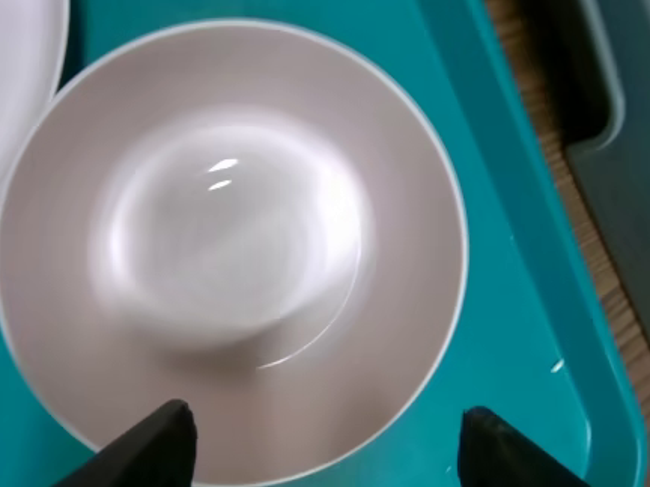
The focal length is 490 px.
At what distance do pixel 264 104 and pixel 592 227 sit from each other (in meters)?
0.146

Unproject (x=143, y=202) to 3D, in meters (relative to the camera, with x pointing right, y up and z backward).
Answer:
(-0.059, 0.013, -0.159)

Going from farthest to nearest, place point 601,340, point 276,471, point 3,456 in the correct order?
point 601,340, point 3,456, point 276,471

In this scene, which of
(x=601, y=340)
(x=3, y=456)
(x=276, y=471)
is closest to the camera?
(x=276, y=471)

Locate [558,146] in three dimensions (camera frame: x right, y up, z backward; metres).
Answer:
(0.095, 0.039, -0.198)

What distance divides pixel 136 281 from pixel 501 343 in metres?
0.143

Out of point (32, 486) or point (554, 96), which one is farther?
point (554, 96)

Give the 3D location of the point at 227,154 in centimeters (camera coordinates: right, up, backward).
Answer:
(-3.3, 3.0, -16.5)

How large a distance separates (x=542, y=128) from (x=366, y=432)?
0.138 metres

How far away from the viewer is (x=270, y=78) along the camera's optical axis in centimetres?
14.6

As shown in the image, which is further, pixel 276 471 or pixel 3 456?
pixel 3 456

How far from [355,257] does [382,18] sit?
8.7 cm

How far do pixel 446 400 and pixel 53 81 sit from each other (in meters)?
0.177

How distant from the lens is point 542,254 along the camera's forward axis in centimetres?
19.0

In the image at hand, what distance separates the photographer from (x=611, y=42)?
160mm

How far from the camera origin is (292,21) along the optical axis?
17.0 centimetres

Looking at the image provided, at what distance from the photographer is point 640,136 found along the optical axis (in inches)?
6.57

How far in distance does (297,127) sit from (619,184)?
0.124 meters

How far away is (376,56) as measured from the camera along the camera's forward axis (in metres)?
0.177

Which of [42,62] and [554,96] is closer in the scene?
[42,62]

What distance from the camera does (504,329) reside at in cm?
19.8

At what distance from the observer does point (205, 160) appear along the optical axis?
0.163m

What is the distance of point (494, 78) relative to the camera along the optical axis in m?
0.173
